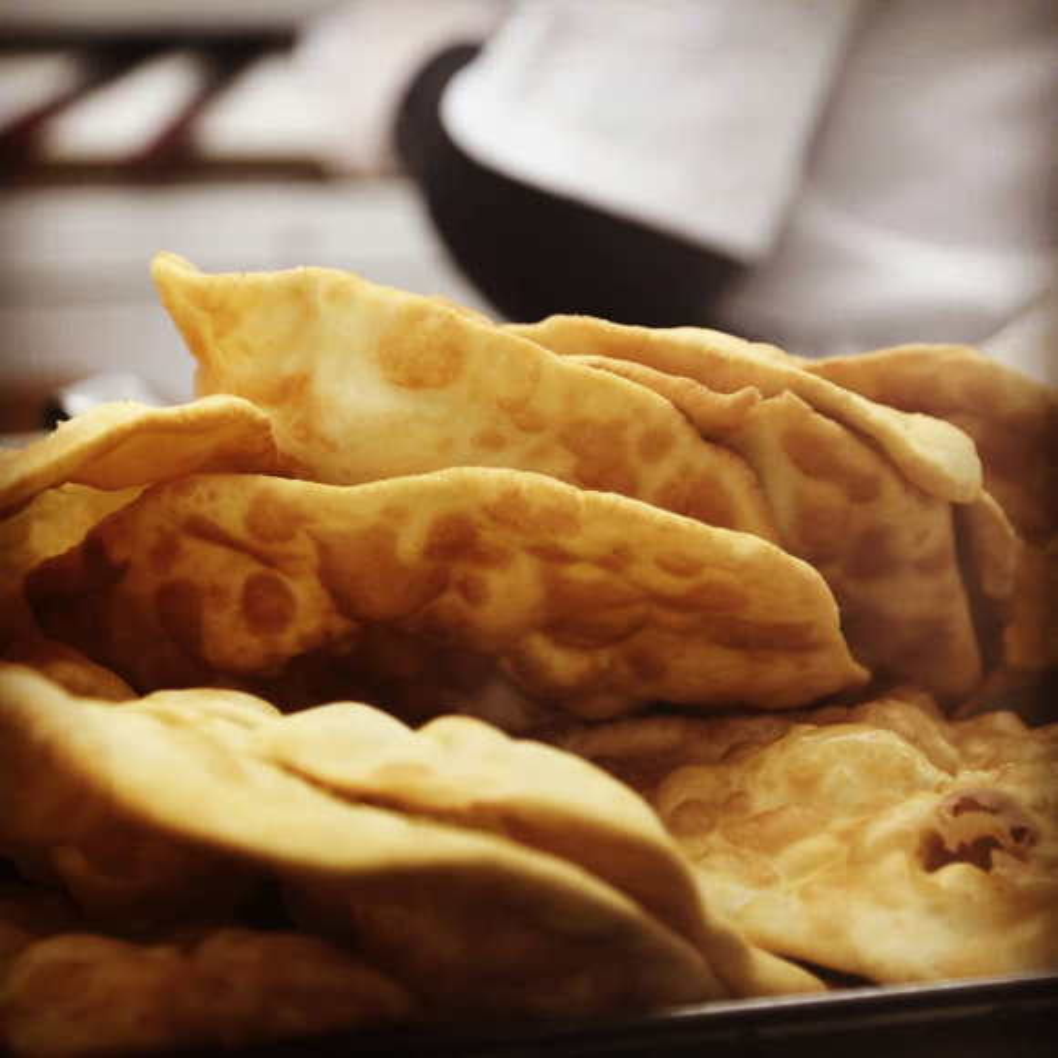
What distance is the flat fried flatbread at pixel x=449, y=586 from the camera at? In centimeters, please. Roughly 38.0 cm from the viewpoint.
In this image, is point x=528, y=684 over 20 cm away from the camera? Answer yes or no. yes
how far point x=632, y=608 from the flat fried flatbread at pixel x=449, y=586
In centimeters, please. Roughly 4.2 cm.
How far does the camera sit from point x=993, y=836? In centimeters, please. Somewhere near 35.2 cm.
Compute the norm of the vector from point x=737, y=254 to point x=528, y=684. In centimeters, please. roughly 11.8 cm
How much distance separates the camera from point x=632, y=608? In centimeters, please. 38.5 cm or so.
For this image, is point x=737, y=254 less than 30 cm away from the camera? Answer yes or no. no
